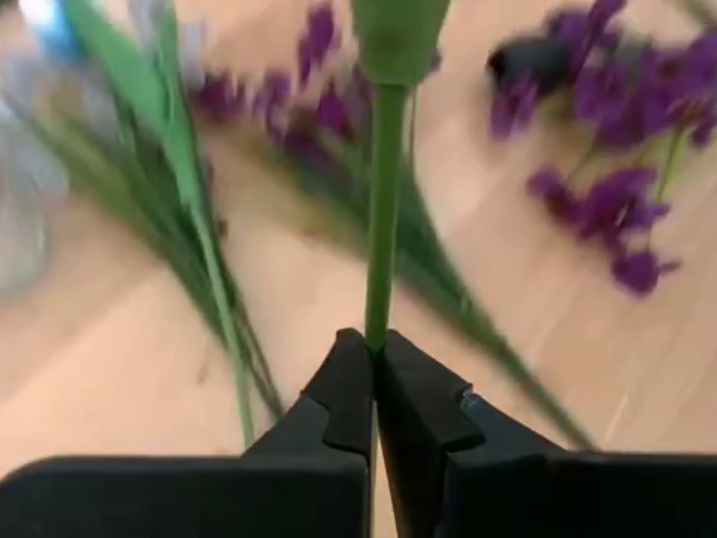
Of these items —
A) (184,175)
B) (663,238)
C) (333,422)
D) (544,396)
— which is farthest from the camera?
(663,238)

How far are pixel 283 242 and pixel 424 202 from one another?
0.081 meters

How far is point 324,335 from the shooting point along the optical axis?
0.771ft

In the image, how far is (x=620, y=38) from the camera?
273 millimetres

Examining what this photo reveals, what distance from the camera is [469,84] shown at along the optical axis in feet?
1.000

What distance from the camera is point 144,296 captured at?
0.754 feet

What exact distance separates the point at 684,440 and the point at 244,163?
0.259 metres

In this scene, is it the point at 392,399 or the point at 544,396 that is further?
the point at 544,396

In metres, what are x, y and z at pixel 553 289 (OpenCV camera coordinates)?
(0.101, 0.011, 0.260)

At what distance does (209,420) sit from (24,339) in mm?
97

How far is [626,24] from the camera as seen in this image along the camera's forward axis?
34.1 centimetres

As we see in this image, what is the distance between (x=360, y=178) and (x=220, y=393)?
0.128 meters

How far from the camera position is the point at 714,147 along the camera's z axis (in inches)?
12.19

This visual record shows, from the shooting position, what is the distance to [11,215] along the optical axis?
19.5 centimetres

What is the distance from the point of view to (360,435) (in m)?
0.063

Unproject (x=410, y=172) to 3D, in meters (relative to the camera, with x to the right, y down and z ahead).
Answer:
(0.028, -0.054, 0.274)

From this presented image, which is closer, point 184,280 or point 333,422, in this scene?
point 333,422
